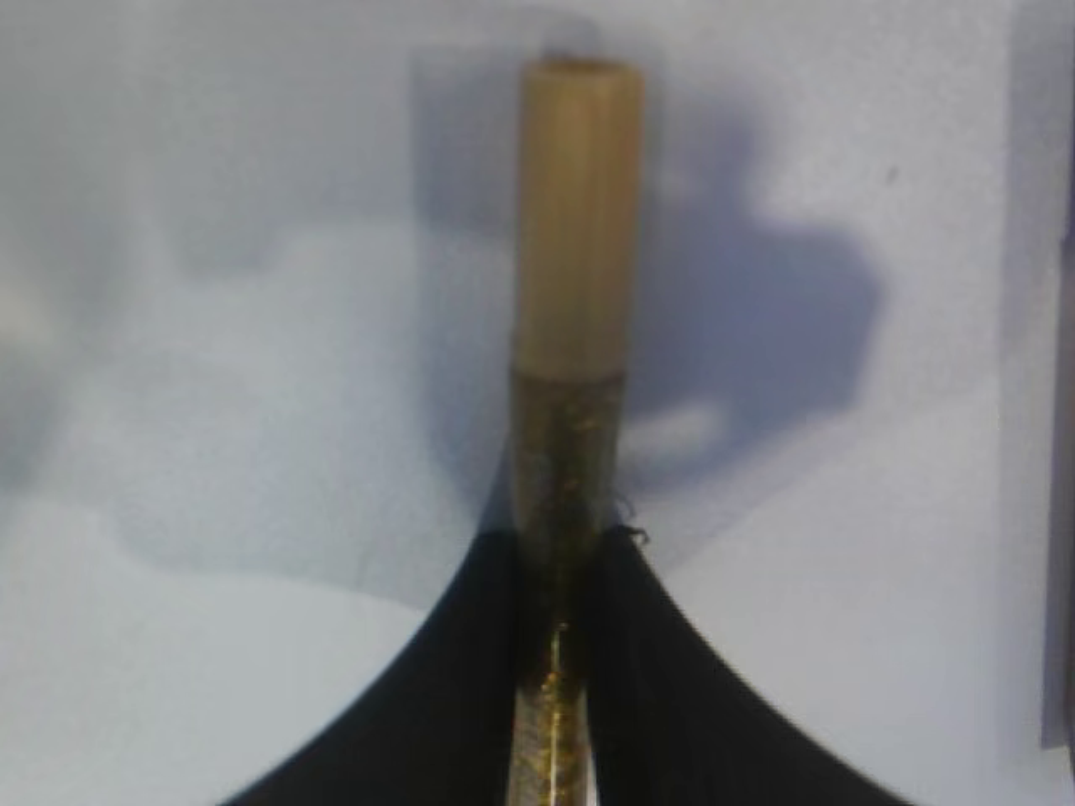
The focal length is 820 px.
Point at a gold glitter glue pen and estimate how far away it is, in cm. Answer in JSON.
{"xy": [580, 155], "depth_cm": 8.9}
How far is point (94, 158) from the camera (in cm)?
9.1
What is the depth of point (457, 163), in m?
0.09
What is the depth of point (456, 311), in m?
0.10
